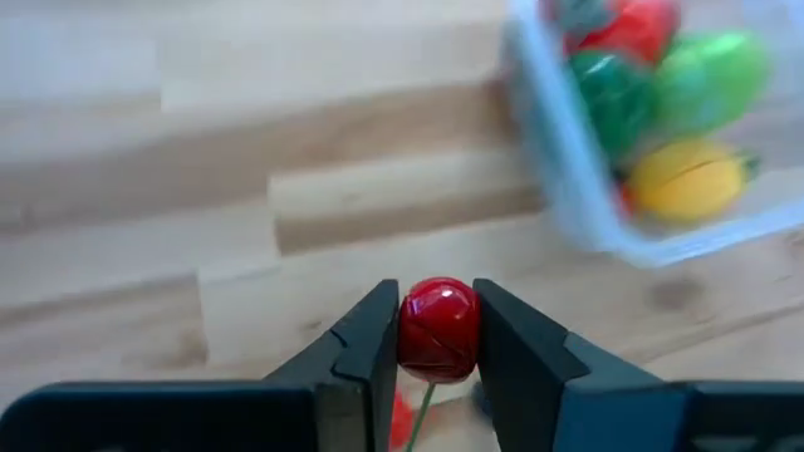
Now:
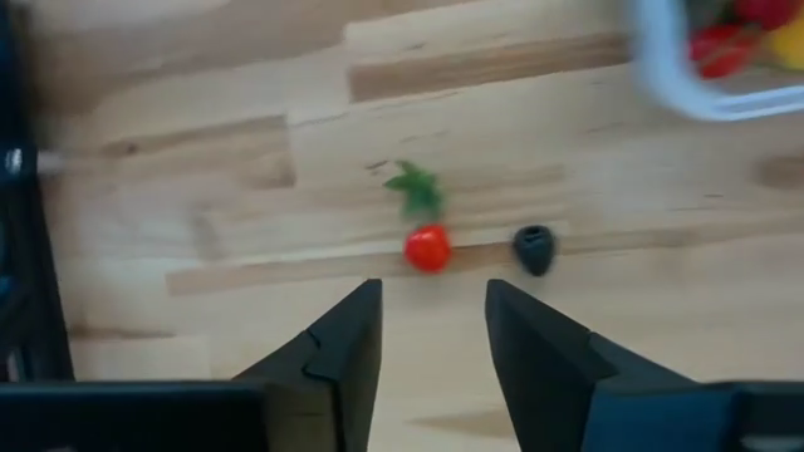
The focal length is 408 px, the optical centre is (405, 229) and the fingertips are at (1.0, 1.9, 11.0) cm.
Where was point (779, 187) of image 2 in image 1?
[671, 310]
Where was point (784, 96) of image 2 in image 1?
[694, 241]
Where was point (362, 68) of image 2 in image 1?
[291, 220]
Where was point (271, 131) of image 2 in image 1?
[177, 293]
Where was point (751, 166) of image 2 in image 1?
[647, 294]
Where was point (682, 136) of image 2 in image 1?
[594, 273]
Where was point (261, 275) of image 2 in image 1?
out of view
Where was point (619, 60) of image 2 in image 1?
[536, 209]
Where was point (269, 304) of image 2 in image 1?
out of view
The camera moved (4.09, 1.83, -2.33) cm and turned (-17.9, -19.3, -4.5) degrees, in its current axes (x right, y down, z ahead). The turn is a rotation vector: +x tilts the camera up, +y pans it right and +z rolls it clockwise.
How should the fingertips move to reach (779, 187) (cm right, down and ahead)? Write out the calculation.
Match in image 1: (671, 310)
Lens distortion: small
Without the rotation = (671, 310) rotated by (17.9, 19.3, 4.5) degrees = (916, 220)
Disparity in x = 916 - 779 = 137 px
Pixels from centre = 916 - 405 = 511 px
Depth = (focal length * move right - pixels from centre * move ahead) / disparity = (408 * 4.09 - 511 * (-2.33)) / 137 = (1668.72 - (-1190.63)) / 137 = 2859.35 / 137 = 20.9 cm
Right of the camera: about 19.4 cm
Down from the camera: about -2.2 cm
Offset = (right, down, depth) - fingertips = (19.4, -2.2, 20.9) - (1.0, 1.9, 11.0) = (18.4, -4.1, 9.9) cm
Would the fingertips close on that exact spot? no
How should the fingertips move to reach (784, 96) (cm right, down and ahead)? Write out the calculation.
Match in image 1: (694, 241)
Lens distortion: small
Without the rotation = (694, 241) rotated by (17.9, 19.3, 4.5) degrees = (1003, 128)
Disparity in x = 1003 - 784 = 219 px
Pixels from centre = 1003 - 405 = 598 px
Depth = (focal length * move right - pixels from centre * move ahead) / disparity = (408 * 4.09 - 598 * (-2.33)) / 219 = (1668.72 - (-1393.34)) / 219 = 3062.06 / 219 = 14.0 cm
Right of the camera: about 13.2 cm
Down from the camera: about -4.6 cm
Offset = (right, down, depth) - fingertips = (13.2, -4.6, 14.0) - (1.0, 1.9, 11.0) = (12.2, -6.5, 3.0) cm
Would the fingertips close on that exact spot? no
